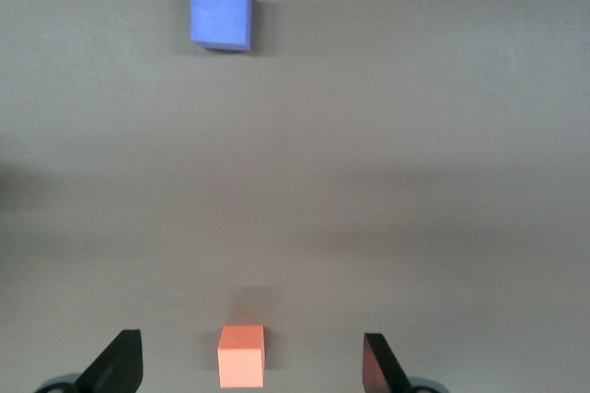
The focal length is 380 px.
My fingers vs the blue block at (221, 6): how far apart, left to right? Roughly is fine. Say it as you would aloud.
Left fifty millimetres.

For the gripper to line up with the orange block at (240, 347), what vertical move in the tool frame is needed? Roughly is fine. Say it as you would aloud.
Down one hundred eighty-three millimetres.

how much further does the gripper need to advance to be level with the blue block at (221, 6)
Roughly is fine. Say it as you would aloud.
Two hundred sixty-five millimetres.

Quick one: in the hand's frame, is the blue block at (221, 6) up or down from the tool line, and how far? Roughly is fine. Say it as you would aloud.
Up two hundred forty millimetres.

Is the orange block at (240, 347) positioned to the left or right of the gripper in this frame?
Left.

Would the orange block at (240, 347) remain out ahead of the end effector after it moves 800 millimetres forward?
No.

